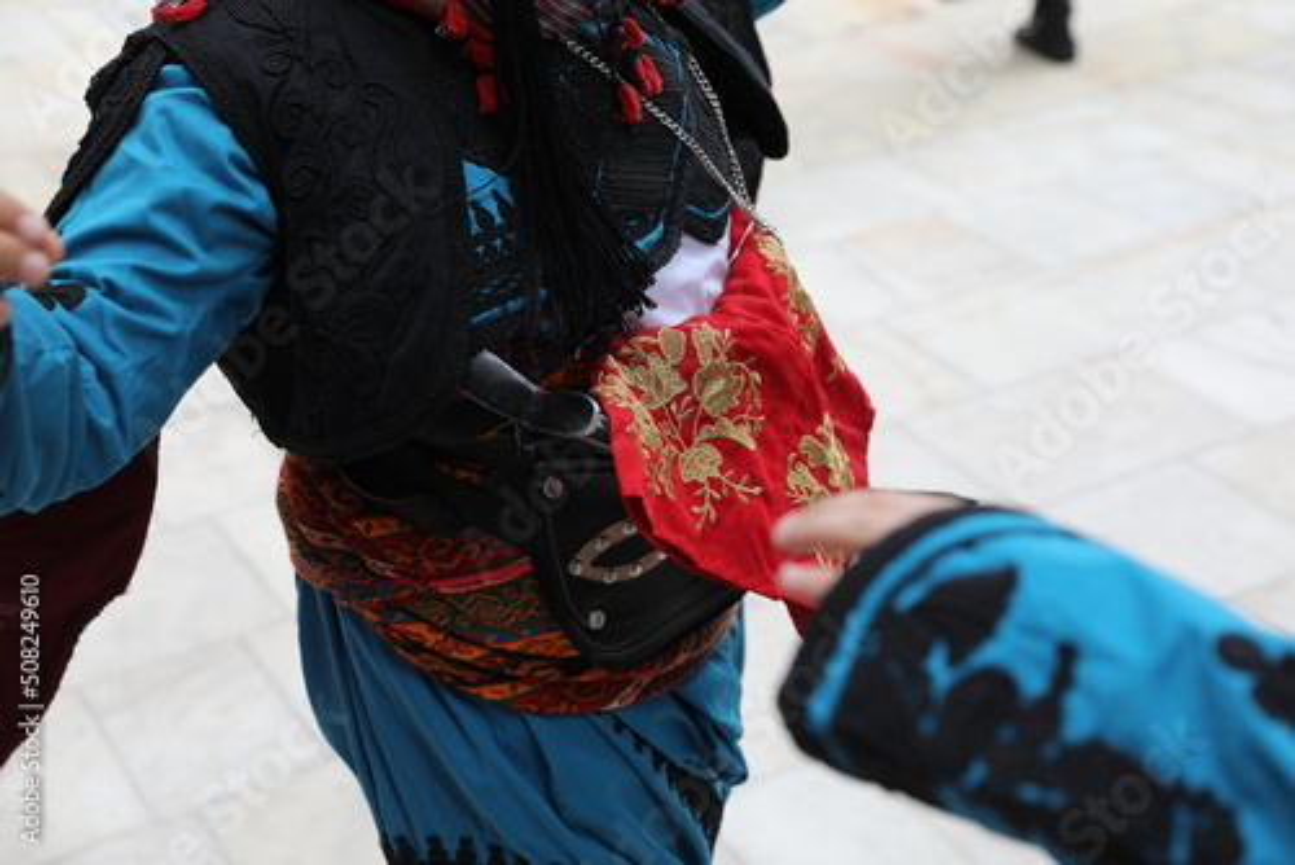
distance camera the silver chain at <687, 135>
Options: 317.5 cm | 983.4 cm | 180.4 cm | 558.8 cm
180.4 cm
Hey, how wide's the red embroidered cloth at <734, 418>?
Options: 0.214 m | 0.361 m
0.214 m
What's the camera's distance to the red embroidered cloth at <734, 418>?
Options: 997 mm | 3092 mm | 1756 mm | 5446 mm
1756 mm
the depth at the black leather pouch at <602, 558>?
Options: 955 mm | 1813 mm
1813 mm
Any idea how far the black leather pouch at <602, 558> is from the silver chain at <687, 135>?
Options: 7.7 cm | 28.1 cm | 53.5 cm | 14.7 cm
28.1 cm
